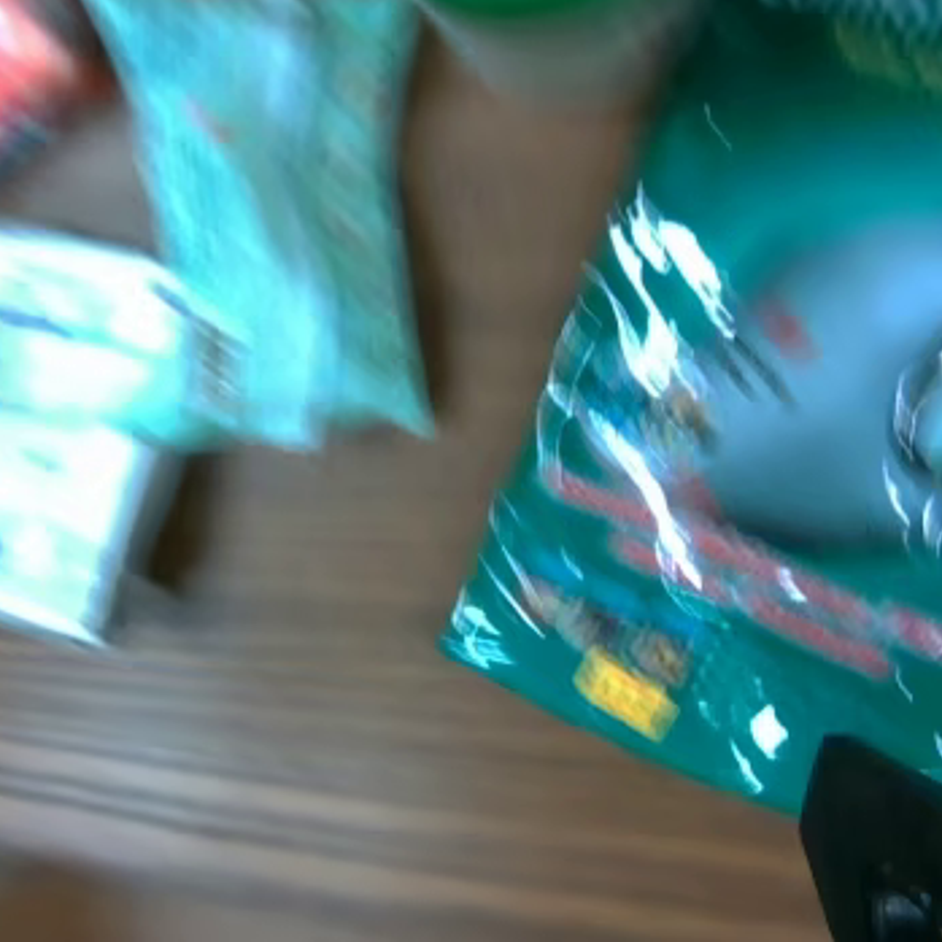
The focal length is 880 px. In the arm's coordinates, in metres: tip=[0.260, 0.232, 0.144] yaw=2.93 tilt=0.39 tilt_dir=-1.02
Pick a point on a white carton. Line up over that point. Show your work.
White carton: pixel (41, 457)
Going straight down, the gripper lands at: (535, 506)
Error right in the image ≈ -0.147 m
Error up in the image ≈ 0.008 m
Image right, in the arm's axes = (cos(yaw), sin(yaw)) = (cos(2.93), sin(2.93)) = (-0.978, 0.210)
Image up, in the arm's axes = (-sin(yaw), cos(yaw)) = (-0.210, -0.978)
Move = error right * image right + error up * image up = -0.147 * (-0.978, 0.210) + 0.008 * (-0.210, -0.978) = (0.142, -0.039) m
Target = tip + move = (0.260, 0.232) + (0.142, -0.039) = (0.402, 0.193) m
Length of the move = sqrt(0.142^2 + (-0.039)^2) = 0.147 m
Lined up before the move (within 0.02 m)? 0.147 >= 0.02, so no
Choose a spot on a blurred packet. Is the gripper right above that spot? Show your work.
Blurred packet: pixel (881, 433)
Going straight down, the gripper lands at: (535, 506)
Error right in the image ≈ 0.079 m
Error up in the image ≈ 0.023 m
Image right, in the arm's axes = (cos(yaw), sin(yaw)) = (cos(2.93), sin(2.93)) = (-0.978, 0.210)
Image up, in the arm's axes = (-sin(yaw), cos(yaw)) = (-0.210, -0.978)
Move = error right * image right + error up * image up = 0.079 * (-0.978, 0.210) + 0.023 * (-0.210, -0.978) = (-0.082, -0.006) m
Target = tip + move = (0.260, 0.232) + (-0.082, -0.006) = (0.178, 0.226) m
Length of the move = sqrt((-0.082)^2 + (-0.006)^2) = 0.082 m
Lined up (within 0.02 m)? 0.082 >= 0.02, so no
